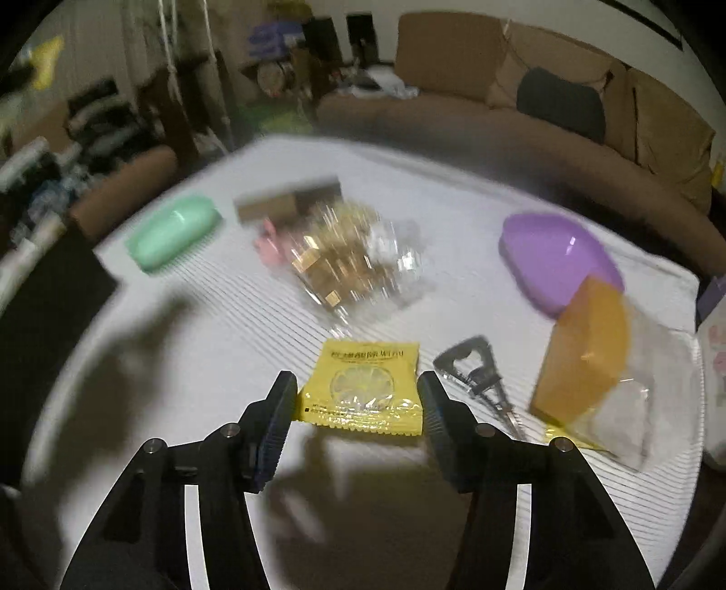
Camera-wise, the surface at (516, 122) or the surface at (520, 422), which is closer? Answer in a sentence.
Of the surface at (520, 422) and the surface at (516, 122), the one nearer the lens is the surface at (520, 422).
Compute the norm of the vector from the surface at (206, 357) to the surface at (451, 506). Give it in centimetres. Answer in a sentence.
The straight-line distance between the surface at (206, 357) and the surface at (451, 506) is 19.8cm.
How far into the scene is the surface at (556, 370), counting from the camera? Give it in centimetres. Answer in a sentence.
Along the camera's viewing axis, the surface at (556, 370) is 12.9cm out.
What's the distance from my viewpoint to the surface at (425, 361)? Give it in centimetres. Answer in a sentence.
The estimated depth of the surface at (425, 361) from the camera is 18.0cm.
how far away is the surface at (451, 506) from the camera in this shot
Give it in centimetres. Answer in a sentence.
The range from the camera to the surface at (451, 506) is 11.7cm.
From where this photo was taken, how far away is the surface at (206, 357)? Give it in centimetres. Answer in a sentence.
In this image, the depth of the surface at (206, 357) is roughly 19.3cm.
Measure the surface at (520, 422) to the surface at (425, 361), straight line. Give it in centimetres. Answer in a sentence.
A string stretched from the surface at (520, 422) to the surface at (425, 361) would measure 7.8cm.
